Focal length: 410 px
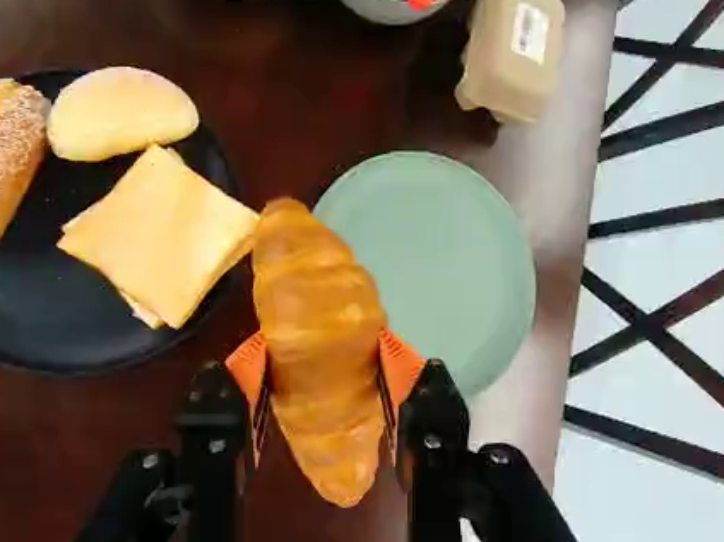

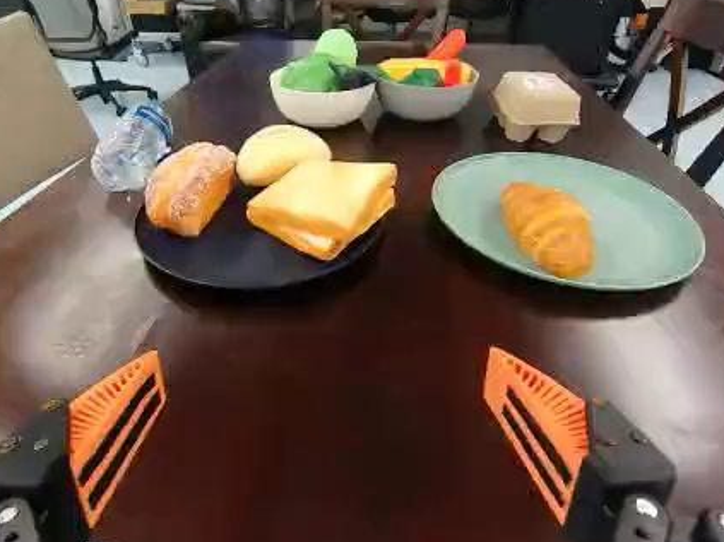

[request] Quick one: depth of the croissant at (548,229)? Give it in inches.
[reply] 14.2
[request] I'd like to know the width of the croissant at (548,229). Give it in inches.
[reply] 2.6
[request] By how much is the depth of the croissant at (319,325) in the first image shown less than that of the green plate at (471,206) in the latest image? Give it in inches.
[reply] 10.8
